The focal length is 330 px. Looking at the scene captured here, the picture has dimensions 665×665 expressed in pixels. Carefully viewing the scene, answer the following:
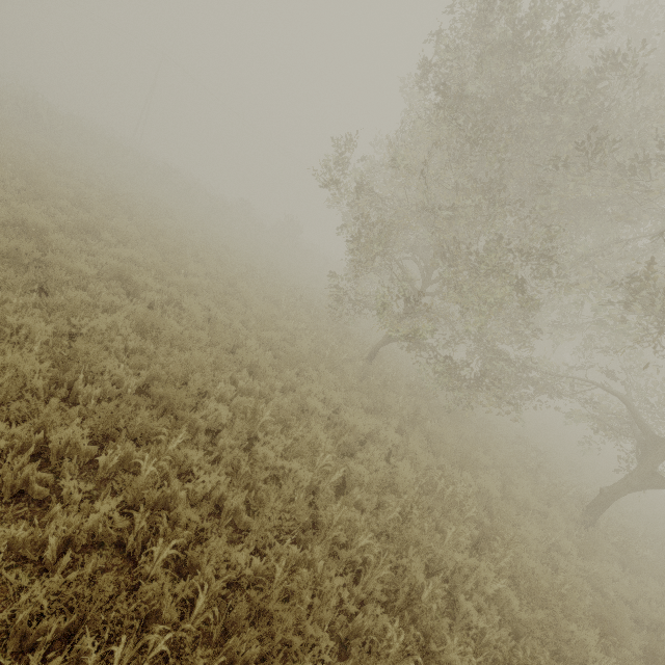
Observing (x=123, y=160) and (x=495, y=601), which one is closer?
(x=495, y=601)

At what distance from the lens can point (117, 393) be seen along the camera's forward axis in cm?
527

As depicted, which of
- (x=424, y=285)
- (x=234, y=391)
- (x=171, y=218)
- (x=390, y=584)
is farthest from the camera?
(x=171, y=218)

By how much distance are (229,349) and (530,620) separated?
7519 mm

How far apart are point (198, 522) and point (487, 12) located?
1250cm

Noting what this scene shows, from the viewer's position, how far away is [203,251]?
13.9 meters

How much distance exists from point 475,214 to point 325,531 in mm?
8737

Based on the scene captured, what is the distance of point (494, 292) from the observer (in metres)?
8.38

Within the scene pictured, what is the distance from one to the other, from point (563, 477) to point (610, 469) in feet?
35.9

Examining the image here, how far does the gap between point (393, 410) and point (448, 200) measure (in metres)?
6.33

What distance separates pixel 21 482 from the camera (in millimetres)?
3381

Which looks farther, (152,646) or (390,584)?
(390,584)

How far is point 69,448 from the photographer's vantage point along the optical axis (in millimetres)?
3963

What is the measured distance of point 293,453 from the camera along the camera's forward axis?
581 centimetres

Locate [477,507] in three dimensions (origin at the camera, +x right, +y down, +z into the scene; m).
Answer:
(3.32, 4.01, 7.61)

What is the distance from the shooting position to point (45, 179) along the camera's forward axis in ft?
37.2

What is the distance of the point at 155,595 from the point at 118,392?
3216 mm

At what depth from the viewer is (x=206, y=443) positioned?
533 cm

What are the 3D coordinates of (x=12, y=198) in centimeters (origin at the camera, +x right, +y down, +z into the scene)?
(-872, -365, 908)

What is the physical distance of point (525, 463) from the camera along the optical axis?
1156cm

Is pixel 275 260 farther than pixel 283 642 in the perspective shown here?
Yes

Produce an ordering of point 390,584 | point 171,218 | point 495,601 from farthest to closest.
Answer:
point 171,218
point 495,601
point 390,584

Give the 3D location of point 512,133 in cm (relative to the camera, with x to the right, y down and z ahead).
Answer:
(483, -533, 891)
